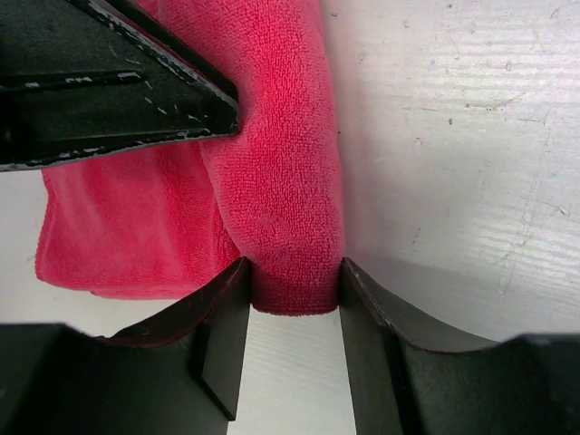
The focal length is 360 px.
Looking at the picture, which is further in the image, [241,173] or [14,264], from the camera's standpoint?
[14,264]

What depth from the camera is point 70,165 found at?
0.212 m

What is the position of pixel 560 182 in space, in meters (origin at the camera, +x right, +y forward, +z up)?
(0.098, 0.130, 0.015)

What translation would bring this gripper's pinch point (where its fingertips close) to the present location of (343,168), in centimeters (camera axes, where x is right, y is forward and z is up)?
(2.2, 1.3, 4.3)

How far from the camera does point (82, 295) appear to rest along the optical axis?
0.862ft

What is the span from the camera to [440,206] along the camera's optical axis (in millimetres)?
149

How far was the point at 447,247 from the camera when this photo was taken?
152mm

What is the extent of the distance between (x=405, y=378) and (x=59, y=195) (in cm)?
23.5

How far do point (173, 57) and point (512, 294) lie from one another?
0.510ft

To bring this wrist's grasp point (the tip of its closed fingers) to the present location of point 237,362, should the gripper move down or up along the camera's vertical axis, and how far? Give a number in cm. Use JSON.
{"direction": "down", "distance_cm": 3.1}

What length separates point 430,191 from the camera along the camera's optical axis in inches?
5.90

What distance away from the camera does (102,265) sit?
0.703ft

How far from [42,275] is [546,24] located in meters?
0.288

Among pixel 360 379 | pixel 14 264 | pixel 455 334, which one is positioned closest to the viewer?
pixel 455 334

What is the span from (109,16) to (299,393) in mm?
193

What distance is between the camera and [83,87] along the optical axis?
11.0 cm

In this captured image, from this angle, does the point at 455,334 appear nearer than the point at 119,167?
Yes

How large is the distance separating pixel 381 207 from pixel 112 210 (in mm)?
153

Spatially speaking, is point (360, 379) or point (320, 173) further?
point (320, 173)

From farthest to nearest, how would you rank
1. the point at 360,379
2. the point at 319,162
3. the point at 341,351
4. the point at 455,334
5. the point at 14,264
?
the point at 14,264 → the point at 341,351 → the point at 319,162 → the point at 360,379 → the point at 455,334

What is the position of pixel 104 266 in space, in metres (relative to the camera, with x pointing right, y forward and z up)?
(-0.116, 0.214, -0.026)

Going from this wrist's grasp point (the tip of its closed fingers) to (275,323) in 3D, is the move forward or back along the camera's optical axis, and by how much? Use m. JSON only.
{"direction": "forward", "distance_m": 0.047}

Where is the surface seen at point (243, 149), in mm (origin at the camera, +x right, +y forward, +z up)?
(-20, 132, 27)

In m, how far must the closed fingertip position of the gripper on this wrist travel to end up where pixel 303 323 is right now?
0.053

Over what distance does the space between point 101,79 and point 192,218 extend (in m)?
0.087

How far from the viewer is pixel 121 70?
0.110 metres

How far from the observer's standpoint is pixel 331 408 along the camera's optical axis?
0.194 m
